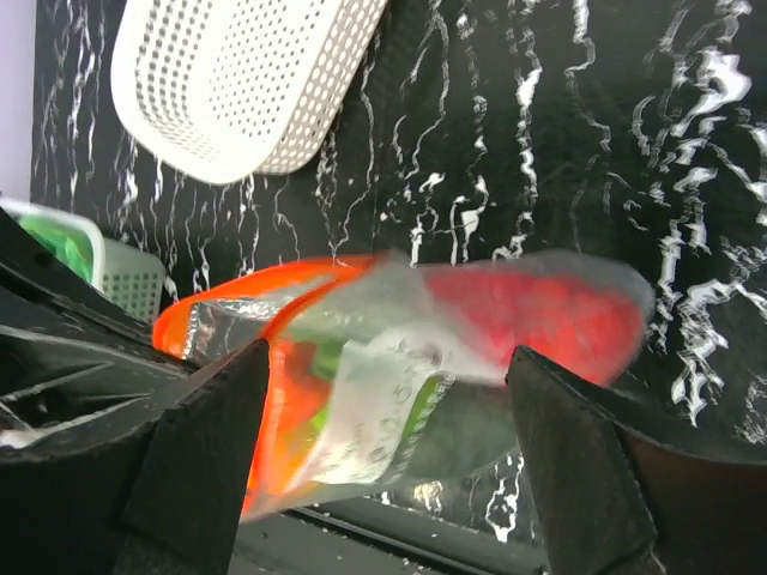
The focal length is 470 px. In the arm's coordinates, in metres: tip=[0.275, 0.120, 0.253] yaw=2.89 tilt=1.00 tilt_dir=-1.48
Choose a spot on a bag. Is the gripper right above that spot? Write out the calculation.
Bag: pixel (379, 380)
Spot straight below the gripper: (532, 328)
Offset right in the picture: about -0.014 m
Offset up in the picture: about -0.012 m
Picture right, in the arm's axes = (cos(yaw), sin(yaw)) = (cos(2.89), sin(2.89)) = (-0.969, 0.249)
Picture up, in the arm's axes = (-sin(yaw), cos(yaw)) = (-0.249, -0.969)
Move = offset right * picture right + offset up * picture up = -0.014 * (-0.969, 0.249) + (-0.012) * (-0.249, -0.969) = (0.017, 0.008) m
Goal = tip + move = (0.275, 0.120) + (0.017, 0.008) = (0.292, 0.128) m
Length of the move = sqrt(0.017^2 + 0.008^2) = 0.019 m
Lined up (within 0.02 m)? 0.019 < 0.02, so yes
